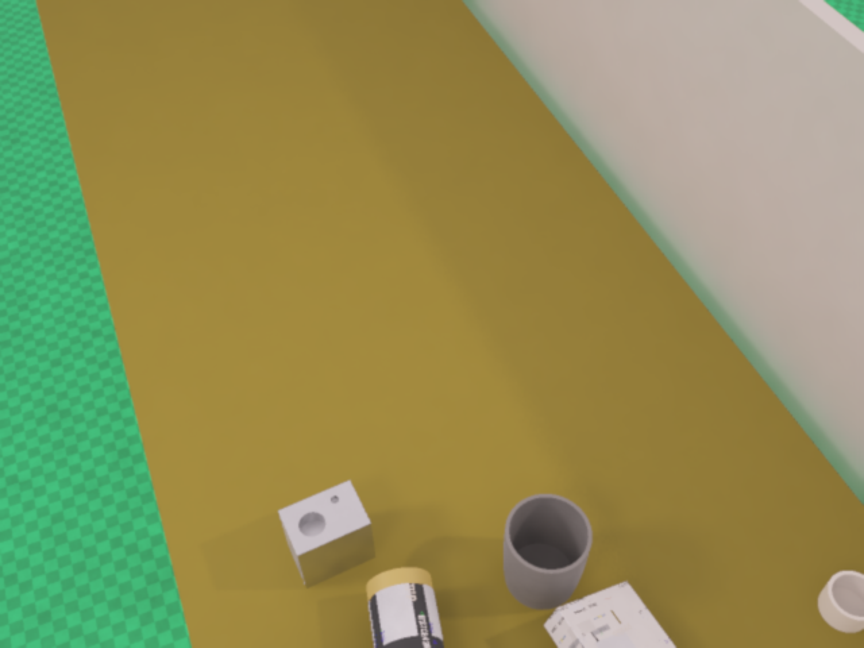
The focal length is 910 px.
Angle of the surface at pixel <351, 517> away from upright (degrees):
90 deg
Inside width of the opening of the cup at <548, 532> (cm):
6.9 centimeters
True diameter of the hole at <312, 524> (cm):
2.5 centimeters
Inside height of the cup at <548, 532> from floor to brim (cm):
8.5 centimeters
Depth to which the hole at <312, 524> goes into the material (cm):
1.6 centimeters
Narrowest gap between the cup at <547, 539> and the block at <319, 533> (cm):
12.0 centimeters
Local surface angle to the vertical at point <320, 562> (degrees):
0 deg
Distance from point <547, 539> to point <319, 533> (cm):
21.8 centimeters
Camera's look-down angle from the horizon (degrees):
51 deg
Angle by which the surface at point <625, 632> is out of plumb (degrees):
66 deg
